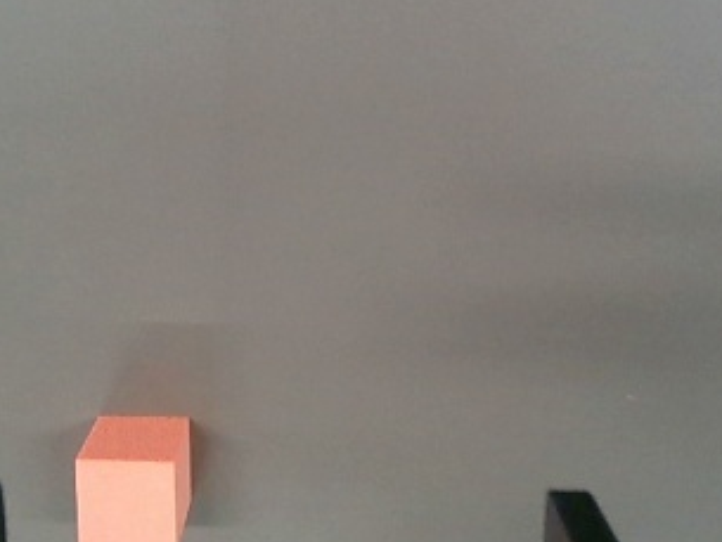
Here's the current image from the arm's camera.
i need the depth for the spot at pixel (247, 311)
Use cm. 59.5 cm
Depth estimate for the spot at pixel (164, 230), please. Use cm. 57.6 cm
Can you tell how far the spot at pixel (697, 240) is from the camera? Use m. 0.590 m
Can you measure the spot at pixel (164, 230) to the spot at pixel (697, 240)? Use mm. 339 mm
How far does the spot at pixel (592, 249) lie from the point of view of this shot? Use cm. 58.9 cm
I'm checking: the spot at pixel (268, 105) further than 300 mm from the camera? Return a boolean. true
